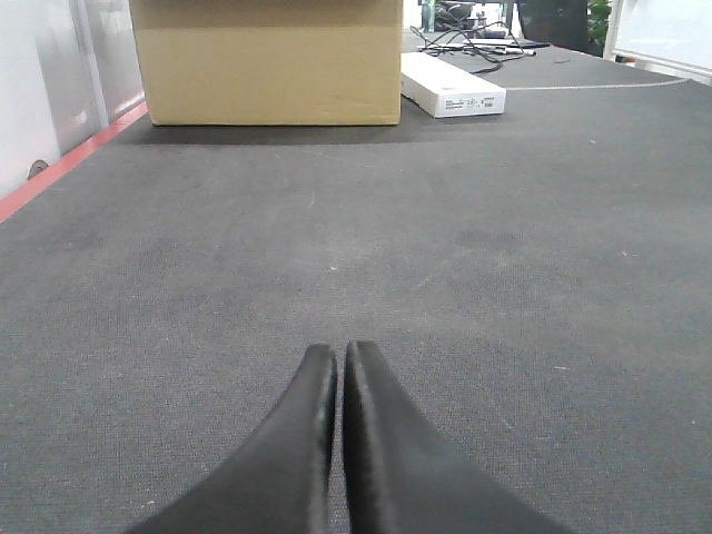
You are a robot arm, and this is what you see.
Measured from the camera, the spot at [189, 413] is 33.8 centimeters away.
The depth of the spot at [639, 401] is 34.2 centimeters.
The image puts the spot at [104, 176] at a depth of 75.3 centimeters.
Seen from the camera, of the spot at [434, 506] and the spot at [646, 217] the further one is the spot at [646, 217].
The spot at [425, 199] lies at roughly 66.1 centimeters from the camera.
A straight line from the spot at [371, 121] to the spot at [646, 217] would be 51.3 centimeters long.
